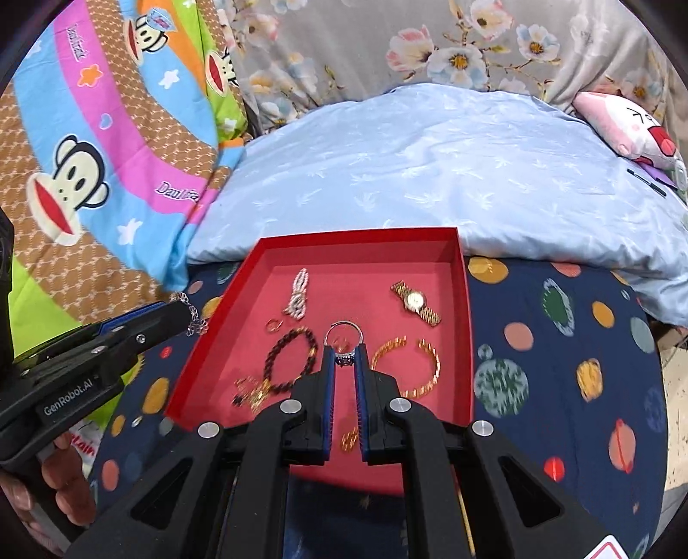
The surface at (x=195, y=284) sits 39.6 cm from the camera.
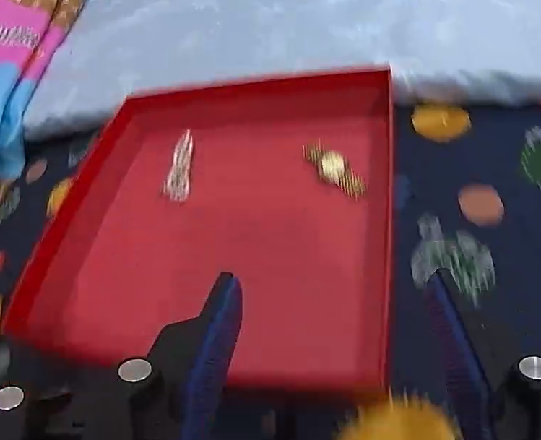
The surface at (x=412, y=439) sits 20.1 cm from the camera.
